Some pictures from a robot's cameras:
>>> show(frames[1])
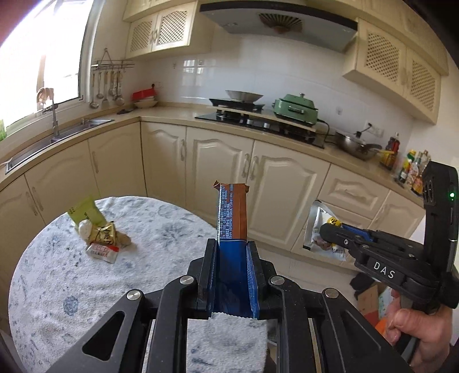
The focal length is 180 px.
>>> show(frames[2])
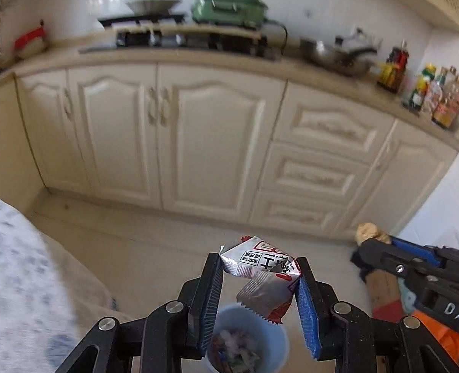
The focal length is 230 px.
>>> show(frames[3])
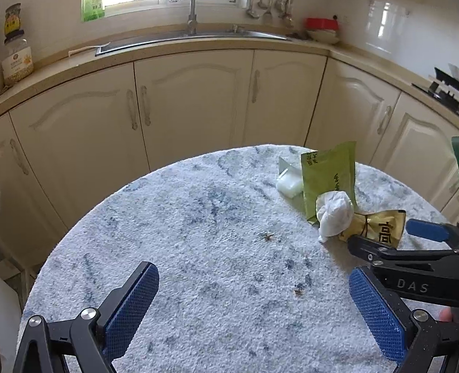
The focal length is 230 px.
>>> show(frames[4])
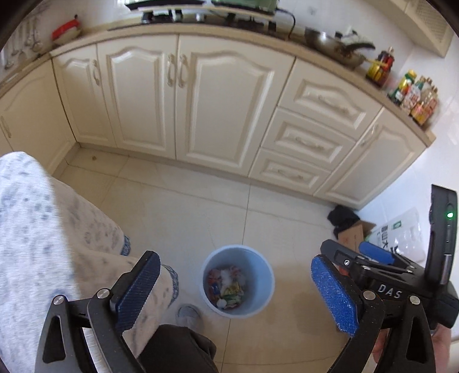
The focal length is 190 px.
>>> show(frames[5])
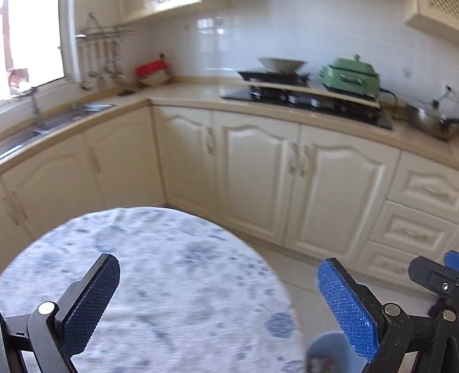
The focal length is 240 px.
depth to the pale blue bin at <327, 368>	66 centimetres
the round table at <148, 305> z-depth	29 centimetres
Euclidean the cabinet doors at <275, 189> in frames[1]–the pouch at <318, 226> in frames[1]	82 centimetres
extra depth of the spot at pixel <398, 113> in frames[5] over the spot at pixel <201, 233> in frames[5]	54 centimetres
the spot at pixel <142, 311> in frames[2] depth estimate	78 centimetres
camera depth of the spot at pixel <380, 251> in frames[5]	90 centimetres
